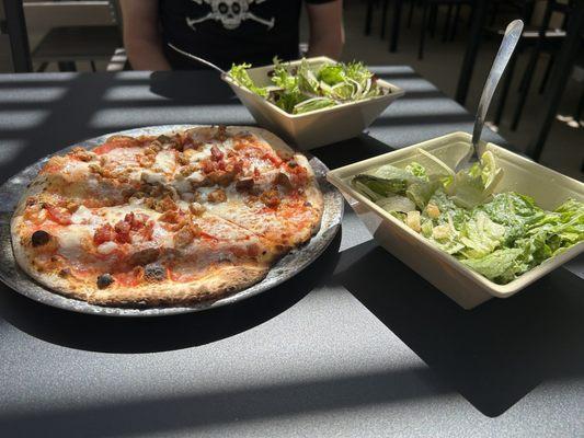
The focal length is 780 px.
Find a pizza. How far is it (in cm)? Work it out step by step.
Location: (167, 216)
Edge pixels: (13, 240), (320, 192)
Apparent span = sqrt((320 - 13)^2 + (240 - 192)^2) = 311 px
Real span ≈ 29.8 cm
Distance = focal length * real span / apparent span = 780 * 29.8 / 311 = 74.7 cm
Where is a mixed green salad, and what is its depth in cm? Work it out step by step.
Location: (311, 84)
Edge pixels: (229, 76), (388, 90)
Apparent span = sqrt((388 - 229)^2 + (90 - 76)^2) = 160 px
Real span ≈ 19.1 cm
Distance = focal length * real span / apparent span = 780 * 19.1 / 160 = 93.1 cm
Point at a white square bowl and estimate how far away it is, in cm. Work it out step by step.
Location: (315, 119)
Edge pixels: (240, 100), (376, 117)
Apparent span = sqrt((376 - 240)^2 + (117 - 100)^2) = 137 px
Real span ≈ 15.4 cm
Distance = focal length * real span / apparent span = 780 * 15.4 / 137 = 87.7 cm
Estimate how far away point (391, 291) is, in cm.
70.1
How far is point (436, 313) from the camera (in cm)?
67.9
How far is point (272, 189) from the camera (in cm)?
79.6
